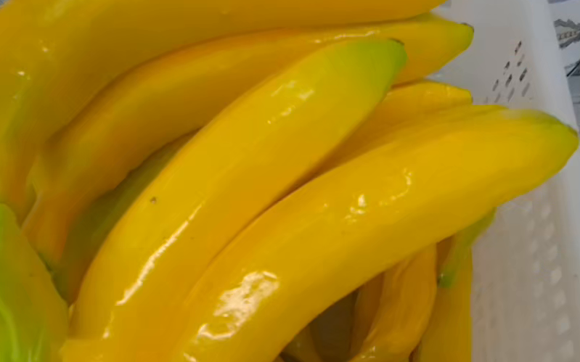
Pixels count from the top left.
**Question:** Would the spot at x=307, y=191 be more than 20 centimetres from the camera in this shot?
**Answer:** No.

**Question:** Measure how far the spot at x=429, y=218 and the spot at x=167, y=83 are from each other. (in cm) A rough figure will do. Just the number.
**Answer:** 9

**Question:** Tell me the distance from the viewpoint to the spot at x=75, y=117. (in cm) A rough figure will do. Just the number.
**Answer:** 17

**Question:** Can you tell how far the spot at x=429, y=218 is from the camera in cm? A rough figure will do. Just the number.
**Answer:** 13

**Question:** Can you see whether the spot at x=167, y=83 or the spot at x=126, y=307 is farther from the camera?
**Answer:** spot at x=167, y=83

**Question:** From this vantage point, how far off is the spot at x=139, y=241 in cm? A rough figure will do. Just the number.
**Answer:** 13

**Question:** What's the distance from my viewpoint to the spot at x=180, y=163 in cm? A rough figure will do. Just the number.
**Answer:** 14

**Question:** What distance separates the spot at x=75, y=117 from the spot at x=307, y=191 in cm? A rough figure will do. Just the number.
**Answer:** 8

